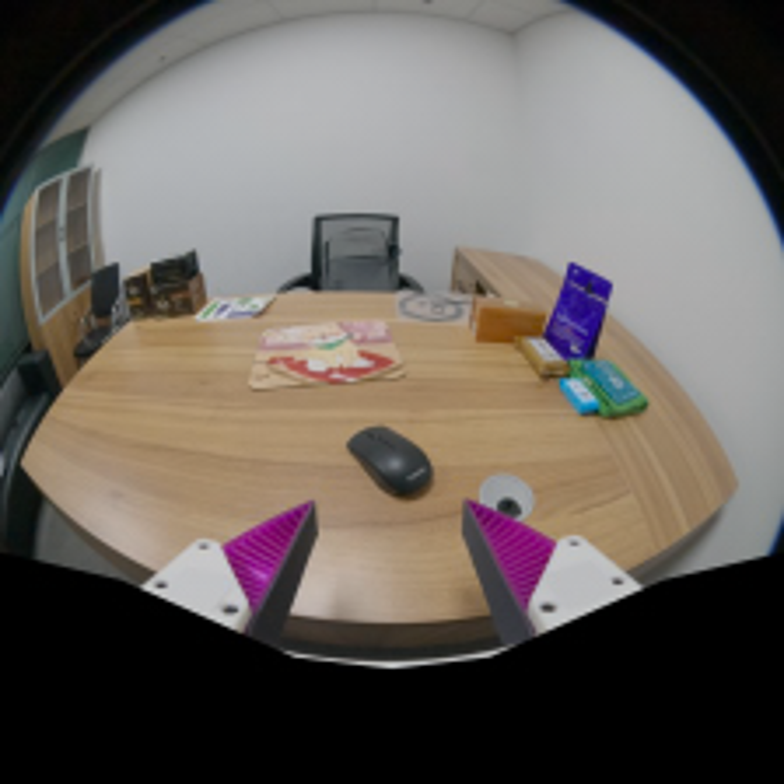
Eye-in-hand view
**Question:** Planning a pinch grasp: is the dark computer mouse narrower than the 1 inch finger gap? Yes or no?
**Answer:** no

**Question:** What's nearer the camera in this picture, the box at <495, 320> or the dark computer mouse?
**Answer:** the dark computer mouse

